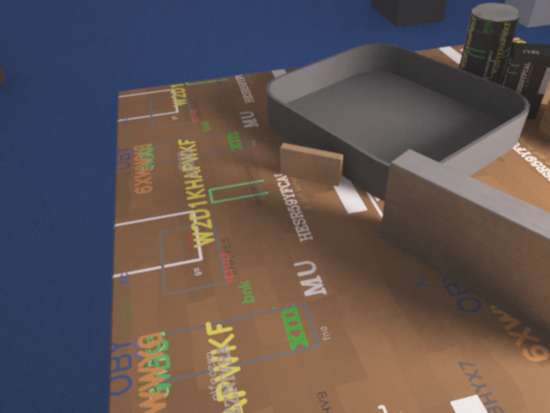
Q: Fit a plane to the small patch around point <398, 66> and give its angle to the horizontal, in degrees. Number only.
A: 90
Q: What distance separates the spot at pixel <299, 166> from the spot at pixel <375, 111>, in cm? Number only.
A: 19.6
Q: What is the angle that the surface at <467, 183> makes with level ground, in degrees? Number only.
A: 0
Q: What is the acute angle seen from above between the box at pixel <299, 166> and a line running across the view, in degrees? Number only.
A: 22
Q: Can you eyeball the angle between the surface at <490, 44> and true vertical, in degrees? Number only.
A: 0
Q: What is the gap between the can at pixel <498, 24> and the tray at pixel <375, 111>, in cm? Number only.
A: 2.9
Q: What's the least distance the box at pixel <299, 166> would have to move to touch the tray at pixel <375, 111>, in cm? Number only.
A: 1.0
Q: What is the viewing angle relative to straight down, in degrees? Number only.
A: 49
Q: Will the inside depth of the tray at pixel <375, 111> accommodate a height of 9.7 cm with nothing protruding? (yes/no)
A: no
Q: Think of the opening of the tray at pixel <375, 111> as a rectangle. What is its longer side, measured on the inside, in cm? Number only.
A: 28.4
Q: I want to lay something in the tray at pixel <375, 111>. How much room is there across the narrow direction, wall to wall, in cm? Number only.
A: 25.4
